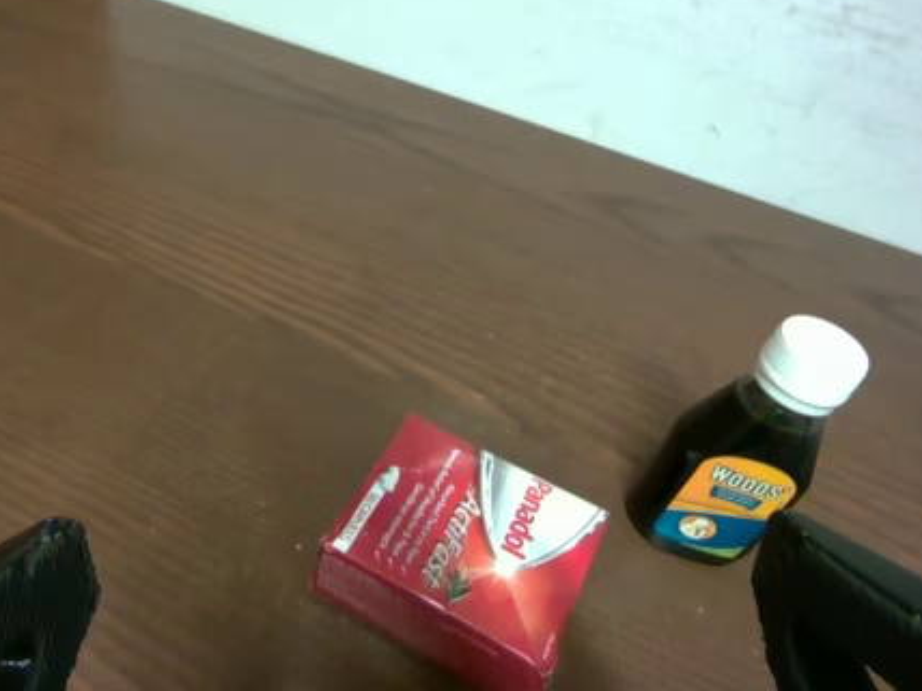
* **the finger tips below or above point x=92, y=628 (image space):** above
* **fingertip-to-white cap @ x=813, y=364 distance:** 19.2 centimetres
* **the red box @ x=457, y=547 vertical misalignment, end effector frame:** 10.9 centimetres down
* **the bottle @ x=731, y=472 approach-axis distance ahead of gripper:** 13.5 centimetres
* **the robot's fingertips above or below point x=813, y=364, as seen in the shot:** below
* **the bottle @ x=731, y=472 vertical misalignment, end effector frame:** 9.8 centimetres down
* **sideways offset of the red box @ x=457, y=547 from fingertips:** 1.8 centimetres to the right
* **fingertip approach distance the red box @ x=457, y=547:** 10.9 centimetres
